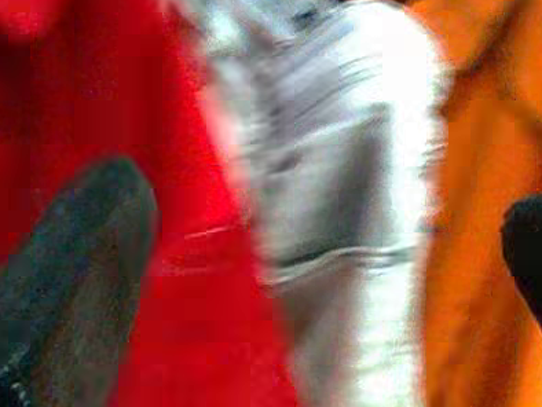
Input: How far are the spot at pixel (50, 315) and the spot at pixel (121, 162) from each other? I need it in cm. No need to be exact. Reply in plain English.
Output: Looks like 4cm.
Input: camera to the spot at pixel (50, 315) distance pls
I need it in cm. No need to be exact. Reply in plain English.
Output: Depth: 6cm.
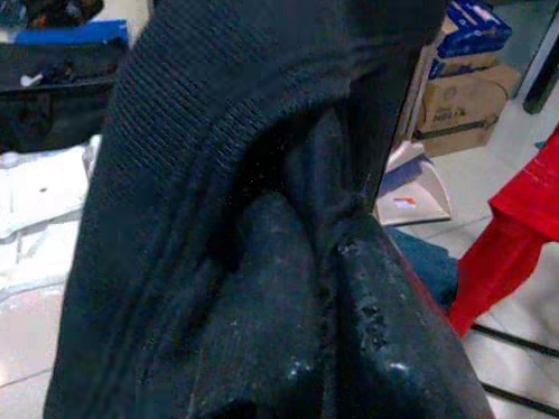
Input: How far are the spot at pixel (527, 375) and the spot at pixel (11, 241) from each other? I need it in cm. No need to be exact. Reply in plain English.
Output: Looks like 118cm.
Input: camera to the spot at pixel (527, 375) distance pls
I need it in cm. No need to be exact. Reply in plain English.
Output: Depth: 94cm.
